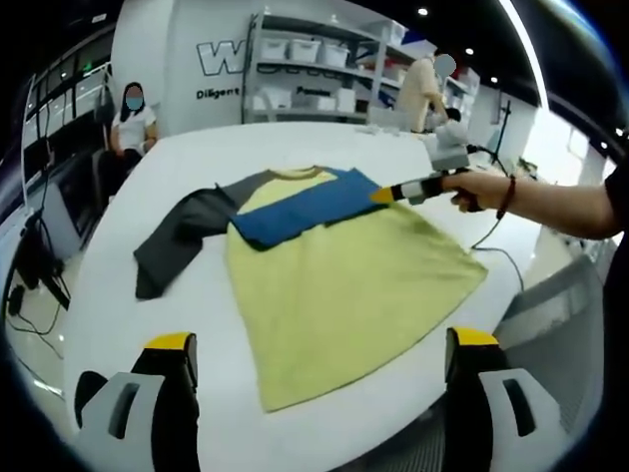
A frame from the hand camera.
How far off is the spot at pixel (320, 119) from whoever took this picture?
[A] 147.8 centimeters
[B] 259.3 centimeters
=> B
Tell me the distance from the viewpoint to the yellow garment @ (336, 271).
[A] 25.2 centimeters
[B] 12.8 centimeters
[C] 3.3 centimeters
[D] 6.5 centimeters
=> A
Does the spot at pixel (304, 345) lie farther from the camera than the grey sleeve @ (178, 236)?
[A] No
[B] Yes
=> A
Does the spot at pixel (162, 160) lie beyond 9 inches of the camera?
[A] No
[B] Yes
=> B
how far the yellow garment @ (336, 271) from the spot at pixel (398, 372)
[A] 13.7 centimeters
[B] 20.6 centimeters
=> A
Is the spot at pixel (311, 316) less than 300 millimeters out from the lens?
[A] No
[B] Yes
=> B
